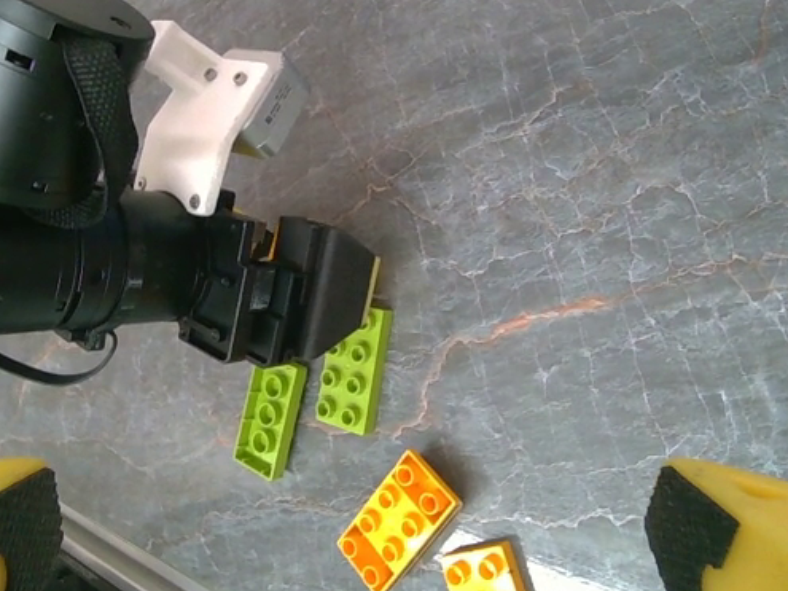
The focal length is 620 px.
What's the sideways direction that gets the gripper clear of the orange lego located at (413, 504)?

Left

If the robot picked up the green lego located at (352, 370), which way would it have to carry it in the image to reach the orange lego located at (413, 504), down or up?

Down

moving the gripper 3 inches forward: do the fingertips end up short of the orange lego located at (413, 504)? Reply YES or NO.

YES

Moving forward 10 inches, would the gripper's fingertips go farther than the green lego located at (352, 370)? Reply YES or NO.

YES

